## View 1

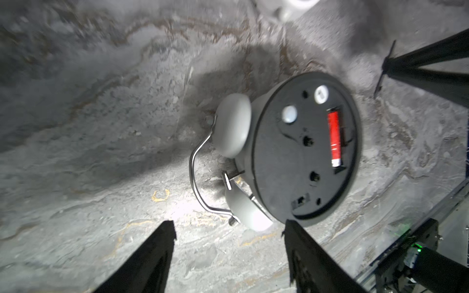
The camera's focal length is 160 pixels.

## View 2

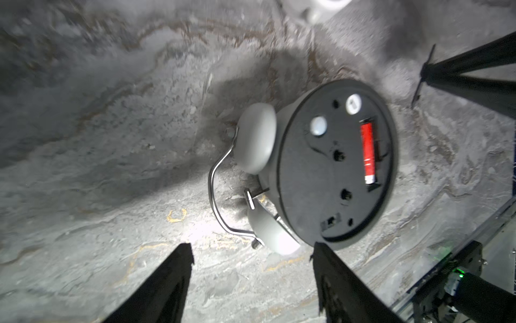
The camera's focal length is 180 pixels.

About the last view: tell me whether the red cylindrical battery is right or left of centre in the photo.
right
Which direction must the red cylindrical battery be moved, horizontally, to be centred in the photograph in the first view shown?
left
